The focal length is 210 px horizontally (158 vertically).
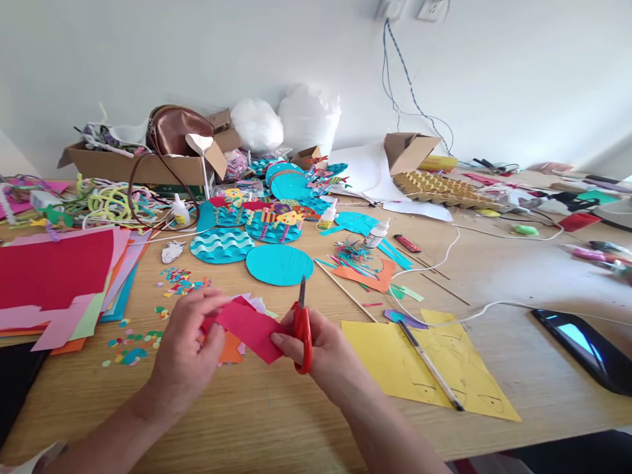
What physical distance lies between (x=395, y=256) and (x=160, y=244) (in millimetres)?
550

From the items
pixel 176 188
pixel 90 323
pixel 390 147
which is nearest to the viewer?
pixel 90 323

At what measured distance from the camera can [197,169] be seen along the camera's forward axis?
469mm

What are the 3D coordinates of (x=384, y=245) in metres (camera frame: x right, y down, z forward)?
(0.165, 0.028, 0.587)

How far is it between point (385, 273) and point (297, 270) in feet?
0.630

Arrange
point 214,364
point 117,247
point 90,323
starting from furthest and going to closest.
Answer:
point 117,247, point 90,323, point 214,364

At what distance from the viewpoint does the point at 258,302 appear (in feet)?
1.122

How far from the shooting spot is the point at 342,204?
76.5 centimetres

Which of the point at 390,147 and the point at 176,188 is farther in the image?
the point at 390,147

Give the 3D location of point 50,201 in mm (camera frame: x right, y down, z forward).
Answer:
(-612, -112, 342)

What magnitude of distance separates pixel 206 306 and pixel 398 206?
0.787 metres

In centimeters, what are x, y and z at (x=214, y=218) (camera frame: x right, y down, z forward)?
(-24.7, -6.3, 46.7)

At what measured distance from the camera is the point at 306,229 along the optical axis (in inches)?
22.69

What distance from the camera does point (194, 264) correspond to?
372 millimetres

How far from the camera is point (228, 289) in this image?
0.346m

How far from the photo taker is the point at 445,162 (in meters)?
1.326

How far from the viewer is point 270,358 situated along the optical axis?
207 mm

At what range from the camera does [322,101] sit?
0.801 m

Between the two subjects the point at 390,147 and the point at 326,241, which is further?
the point at 390,147

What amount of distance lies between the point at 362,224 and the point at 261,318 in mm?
503

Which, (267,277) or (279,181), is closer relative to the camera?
(267,277)

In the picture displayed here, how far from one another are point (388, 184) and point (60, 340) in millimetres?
1080

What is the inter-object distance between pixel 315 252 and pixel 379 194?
1.645 feet
